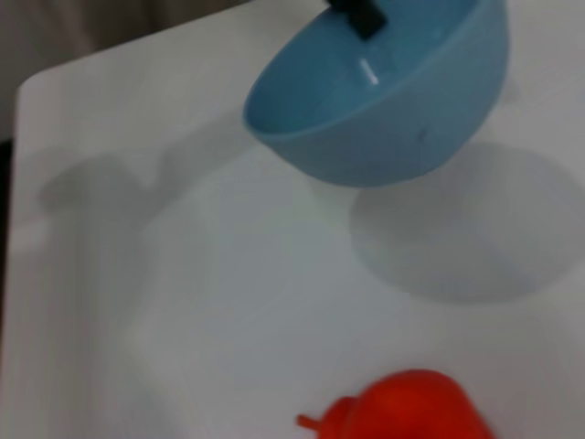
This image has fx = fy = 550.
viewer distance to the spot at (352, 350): 31.7 cm.
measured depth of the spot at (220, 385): 32.0 cm.
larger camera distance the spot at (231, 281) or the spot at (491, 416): The spot at (231, 281).
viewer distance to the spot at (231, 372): 32.4 cm.
